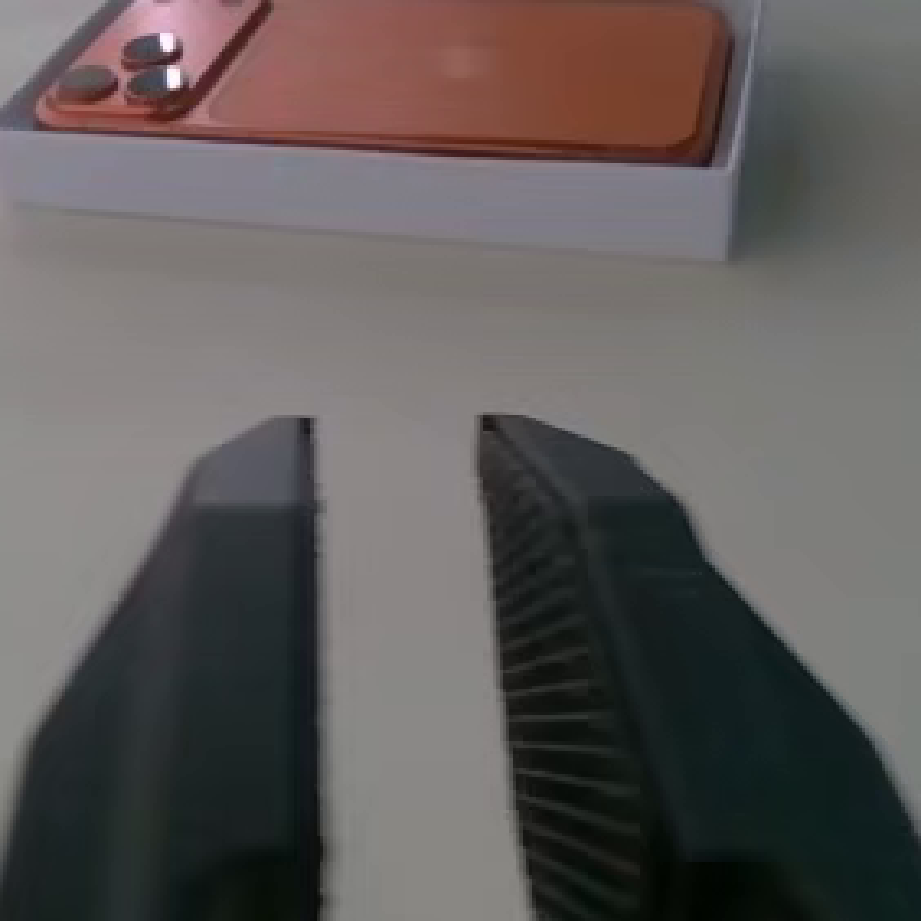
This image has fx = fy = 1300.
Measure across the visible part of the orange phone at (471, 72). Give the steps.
True size ≈ 16.0 cm
Edges: (75, 55), (724, 83)
Apparent size = √((724 - 75)² + (83 - 55)²) = 650 px
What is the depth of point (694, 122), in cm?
26.8
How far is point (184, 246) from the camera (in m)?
0.299
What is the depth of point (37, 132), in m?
0.314
